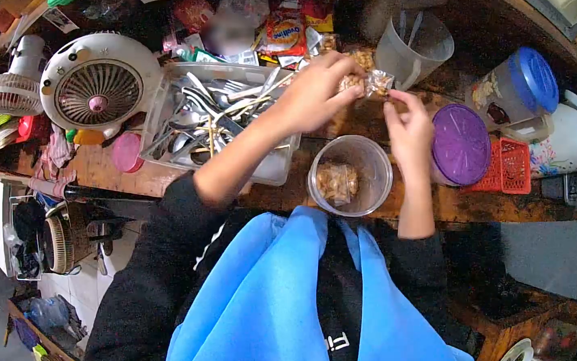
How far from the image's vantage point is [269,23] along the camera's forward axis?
42.4 centimetres

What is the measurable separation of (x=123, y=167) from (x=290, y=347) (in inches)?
20.59

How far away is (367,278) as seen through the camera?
0.265 meters

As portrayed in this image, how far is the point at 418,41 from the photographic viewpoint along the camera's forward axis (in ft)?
1.221

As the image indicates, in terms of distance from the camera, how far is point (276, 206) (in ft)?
1.547

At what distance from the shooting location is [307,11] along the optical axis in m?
0.428

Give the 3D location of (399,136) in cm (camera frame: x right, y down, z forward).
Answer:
(14.7, -5.8, 30.5)

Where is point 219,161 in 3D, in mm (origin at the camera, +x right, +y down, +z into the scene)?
(-81, -22, 286)

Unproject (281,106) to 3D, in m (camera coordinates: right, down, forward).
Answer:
(-0.008, -0.086, 0.281)

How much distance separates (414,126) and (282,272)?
246 millimetres

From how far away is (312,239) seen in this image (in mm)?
288

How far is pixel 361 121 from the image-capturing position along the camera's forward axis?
1.554ft

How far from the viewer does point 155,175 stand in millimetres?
485

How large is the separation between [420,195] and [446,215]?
0.757 ft

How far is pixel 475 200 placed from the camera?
45.2 cm
